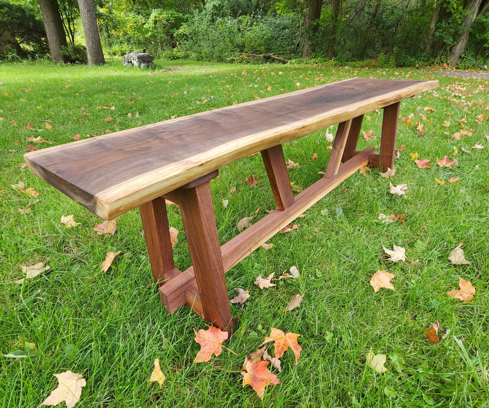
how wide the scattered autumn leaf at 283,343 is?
Roughly 3.7 inches.
